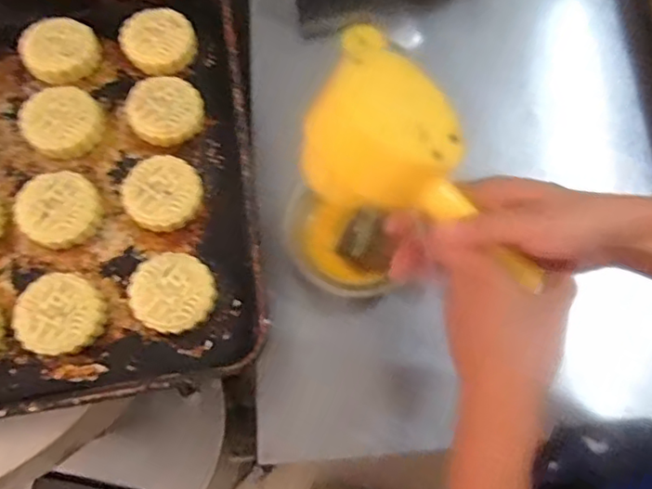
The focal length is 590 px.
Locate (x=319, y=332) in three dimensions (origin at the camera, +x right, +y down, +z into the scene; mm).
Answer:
(-8, 110, 742)

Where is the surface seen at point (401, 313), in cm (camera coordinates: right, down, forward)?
(9.5, 8.6, 73.7)

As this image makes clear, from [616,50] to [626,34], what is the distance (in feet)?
0.070

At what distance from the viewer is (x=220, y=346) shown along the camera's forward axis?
51.5 centimetres

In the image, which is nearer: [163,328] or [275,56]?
[163,328]

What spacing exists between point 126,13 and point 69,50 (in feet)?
0.249

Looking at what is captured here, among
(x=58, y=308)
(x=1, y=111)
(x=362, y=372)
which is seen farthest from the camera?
(x=362, y=372)

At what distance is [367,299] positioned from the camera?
0.740m

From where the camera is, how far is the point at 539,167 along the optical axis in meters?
0.788

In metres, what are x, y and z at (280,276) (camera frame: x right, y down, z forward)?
(-0.057, 0.039, 0.740)

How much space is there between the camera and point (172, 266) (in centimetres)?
50.4

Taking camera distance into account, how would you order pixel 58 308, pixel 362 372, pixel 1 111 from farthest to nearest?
pixel 362 372
pixel 1 111
pixel 58 308

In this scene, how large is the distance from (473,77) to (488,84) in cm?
2.3

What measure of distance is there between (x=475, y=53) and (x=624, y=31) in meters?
0.185

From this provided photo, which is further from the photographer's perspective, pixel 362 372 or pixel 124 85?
pixel 362 372

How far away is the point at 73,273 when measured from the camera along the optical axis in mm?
524

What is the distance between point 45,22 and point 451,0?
50.0 centimetres

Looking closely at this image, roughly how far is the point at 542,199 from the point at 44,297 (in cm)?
40.2

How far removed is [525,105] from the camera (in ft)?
2.574

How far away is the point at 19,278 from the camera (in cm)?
52.6

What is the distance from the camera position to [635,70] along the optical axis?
0.739 meters

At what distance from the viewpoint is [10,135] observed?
56.2cm

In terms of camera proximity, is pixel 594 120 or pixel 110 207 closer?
pixel 110 207
